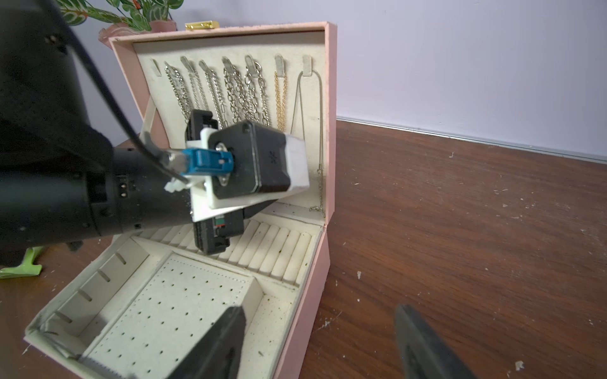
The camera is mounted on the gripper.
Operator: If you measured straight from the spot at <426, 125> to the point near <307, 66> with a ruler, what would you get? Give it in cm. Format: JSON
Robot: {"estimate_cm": 41.8}
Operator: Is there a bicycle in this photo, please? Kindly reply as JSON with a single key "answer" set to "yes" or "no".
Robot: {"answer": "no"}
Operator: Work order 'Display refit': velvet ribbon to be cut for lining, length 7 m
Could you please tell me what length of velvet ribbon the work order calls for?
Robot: The work order calls for 7 m of velvet ribbon.
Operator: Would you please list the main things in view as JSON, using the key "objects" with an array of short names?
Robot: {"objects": ["jewelry box", "necklaces", "robot arm", "potted plant", "wooden surface", "wall", "gripper fingers"]}
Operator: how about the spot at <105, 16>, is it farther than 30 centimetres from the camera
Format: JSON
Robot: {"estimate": true}
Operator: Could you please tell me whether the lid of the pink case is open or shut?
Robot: It is open.
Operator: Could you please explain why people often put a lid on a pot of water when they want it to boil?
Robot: A lid traps heat and steam, so the water comes to the boil faster.
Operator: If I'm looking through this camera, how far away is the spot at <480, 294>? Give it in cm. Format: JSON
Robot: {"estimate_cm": 25.0}
